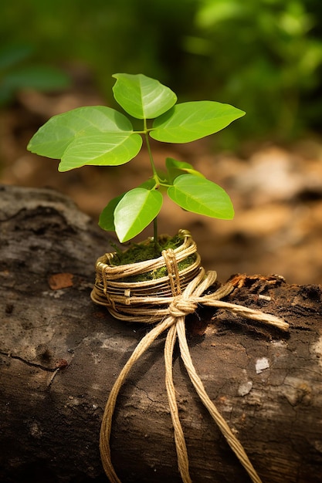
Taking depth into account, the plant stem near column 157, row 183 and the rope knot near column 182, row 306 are 7.3 centimeters apart.
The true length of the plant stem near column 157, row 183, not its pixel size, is 8.4 centimeters.
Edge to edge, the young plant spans 11.5 centimeters.
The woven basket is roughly 6.7 centimeters across.
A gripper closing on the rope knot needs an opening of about 1.7 centimeters.
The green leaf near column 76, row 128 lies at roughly 45.2 centimeters from the camera.
